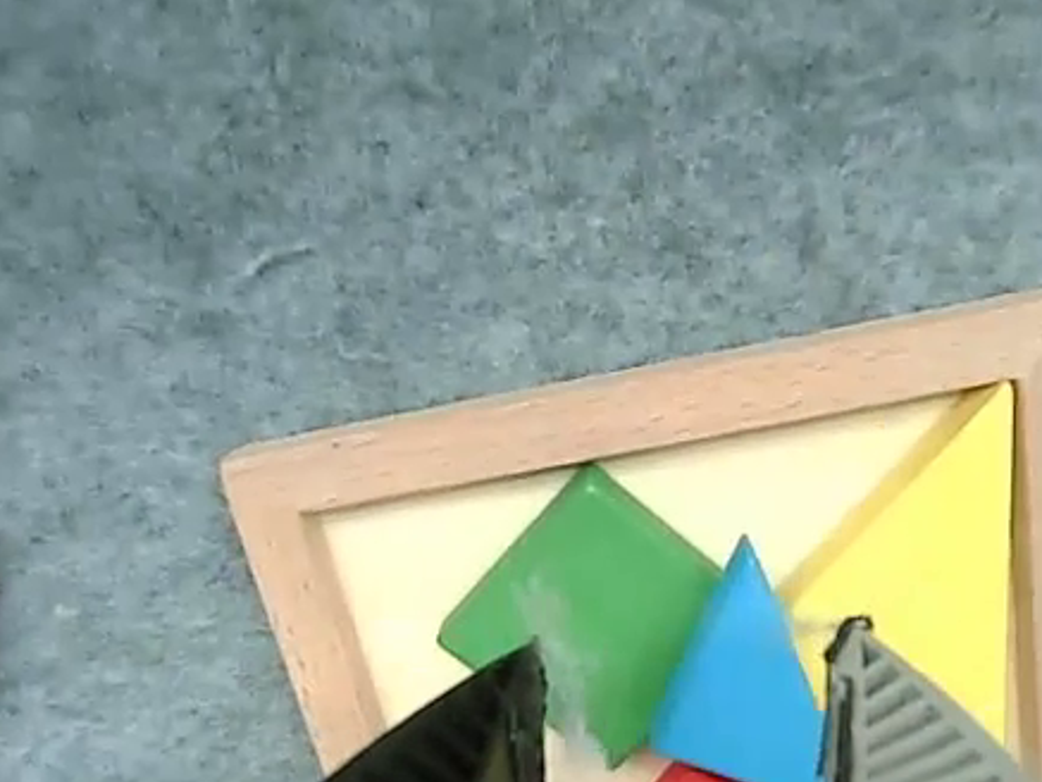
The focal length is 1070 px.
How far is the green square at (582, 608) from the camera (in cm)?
16.2
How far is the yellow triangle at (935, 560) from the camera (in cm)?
15.3
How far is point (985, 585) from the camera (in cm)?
15.7
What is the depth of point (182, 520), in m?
0.16
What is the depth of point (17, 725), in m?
0.18
